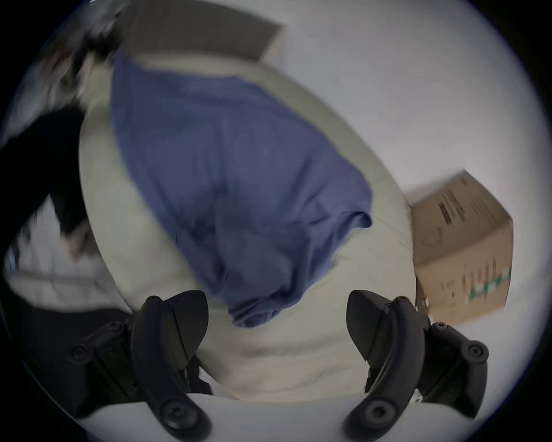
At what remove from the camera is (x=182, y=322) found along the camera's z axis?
0.216 ft

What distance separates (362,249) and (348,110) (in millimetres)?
946

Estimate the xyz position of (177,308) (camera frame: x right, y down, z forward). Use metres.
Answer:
(-0.049, 0.044, 0.065)

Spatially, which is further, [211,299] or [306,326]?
[306,326]

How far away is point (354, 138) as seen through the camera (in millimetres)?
715

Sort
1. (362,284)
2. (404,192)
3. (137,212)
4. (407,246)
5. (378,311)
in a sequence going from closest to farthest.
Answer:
1. (378,311)
2. (137,212)
3. (362,284)
4. (407,246)
5. (404,192)

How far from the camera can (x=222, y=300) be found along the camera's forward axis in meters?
0.141

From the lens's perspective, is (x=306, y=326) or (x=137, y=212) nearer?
(x=137, y=212)

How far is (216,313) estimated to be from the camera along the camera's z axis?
0.134 m

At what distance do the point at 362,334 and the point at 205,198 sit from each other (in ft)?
0.620

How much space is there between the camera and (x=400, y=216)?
0.568 meters

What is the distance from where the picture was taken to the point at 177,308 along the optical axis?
0.214 ft

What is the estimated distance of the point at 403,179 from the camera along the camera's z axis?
0.807 m

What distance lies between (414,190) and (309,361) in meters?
1.125

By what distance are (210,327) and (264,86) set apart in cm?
69.1

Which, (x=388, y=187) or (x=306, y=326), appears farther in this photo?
(x=388, y=187)

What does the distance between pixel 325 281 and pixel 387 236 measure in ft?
1.034

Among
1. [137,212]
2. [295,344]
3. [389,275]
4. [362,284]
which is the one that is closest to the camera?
[137,212]

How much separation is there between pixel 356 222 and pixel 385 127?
2.819ft

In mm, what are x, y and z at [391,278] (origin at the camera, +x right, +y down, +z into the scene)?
(292, 144, 329)

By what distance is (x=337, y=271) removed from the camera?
0.236 meters

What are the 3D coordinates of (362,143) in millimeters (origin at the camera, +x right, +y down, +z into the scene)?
(480, -434, 762)

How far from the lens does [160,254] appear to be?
0.130m
